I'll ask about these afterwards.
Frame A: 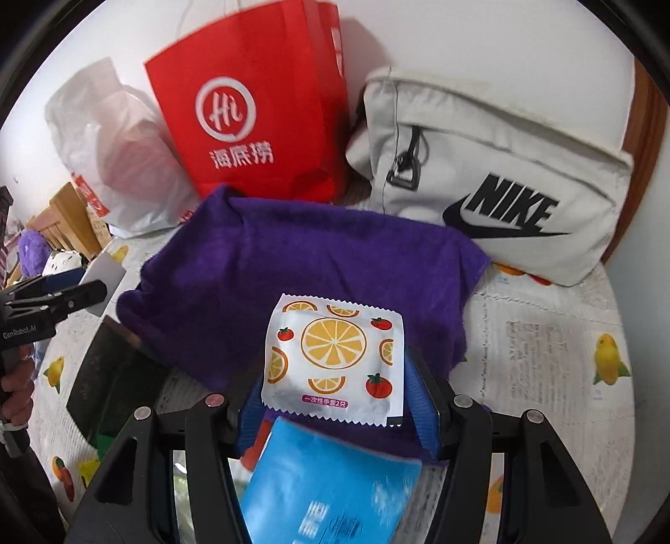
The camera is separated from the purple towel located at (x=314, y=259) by twenty-seven centimetres.
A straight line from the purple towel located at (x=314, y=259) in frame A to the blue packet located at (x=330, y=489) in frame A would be twenty-one centimetres long.
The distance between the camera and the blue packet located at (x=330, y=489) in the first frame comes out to ten centimetres.
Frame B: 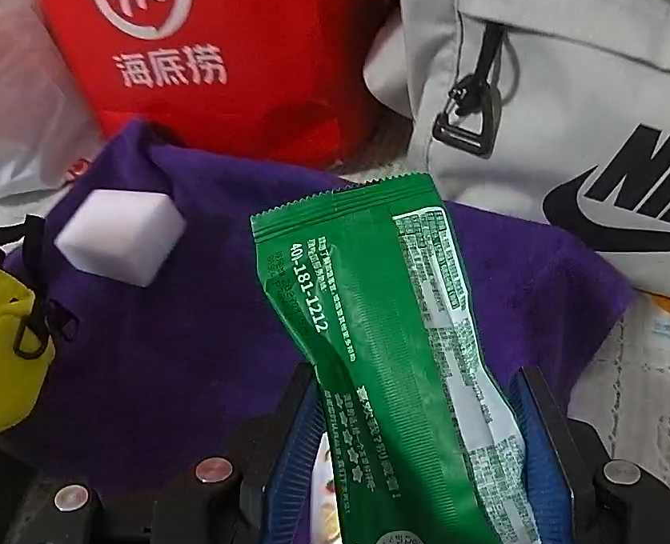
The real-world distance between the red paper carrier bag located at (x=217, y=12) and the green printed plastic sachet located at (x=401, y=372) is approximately twenty-three centimetres.
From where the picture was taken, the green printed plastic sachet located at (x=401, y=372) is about eleven centimetres away.
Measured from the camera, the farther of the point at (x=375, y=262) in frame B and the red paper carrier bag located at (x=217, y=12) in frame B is the red paper carrier bag located at (x=217, y=12) in frame B.
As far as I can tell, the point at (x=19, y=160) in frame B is thirty-five centimetres from the camera.
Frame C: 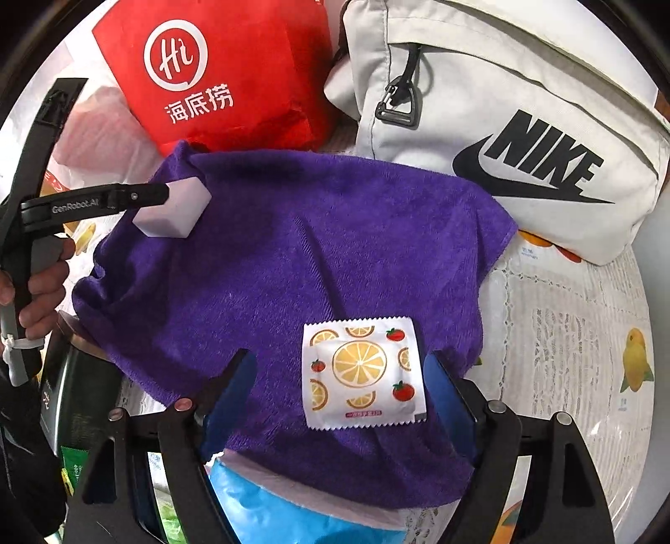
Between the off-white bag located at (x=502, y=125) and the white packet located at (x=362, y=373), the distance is eighteen centimetres.
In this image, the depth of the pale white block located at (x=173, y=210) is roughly eighteen centimetres.
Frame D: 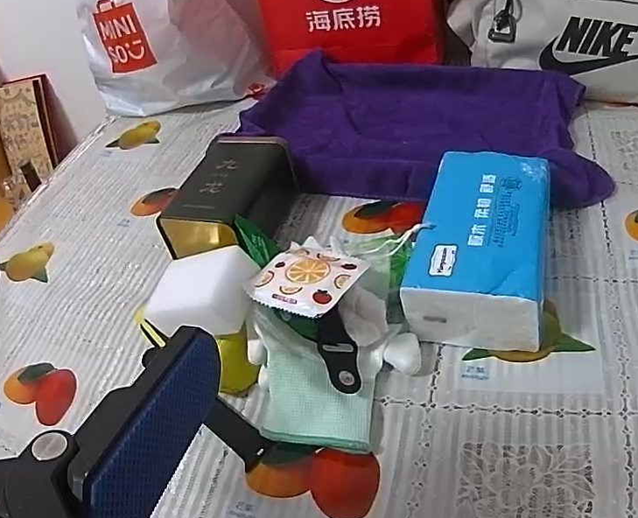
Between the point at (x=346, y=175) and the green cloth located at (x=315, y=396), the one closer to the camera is the green cloth located at (x=315, y=396).
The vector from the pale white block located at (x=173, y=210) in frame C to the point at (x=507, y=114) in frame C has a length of twenty-six centimetres.
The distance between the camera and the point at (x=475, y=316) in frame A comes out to twenty-two centimetres.
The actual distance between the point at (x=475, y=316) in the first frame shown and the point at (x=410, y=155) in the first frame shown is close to sixteen centimetres.
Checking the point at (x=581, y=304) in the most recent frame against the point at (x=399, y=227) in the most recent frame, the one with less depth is the point at (x=581, y=304) in the most recent frame.
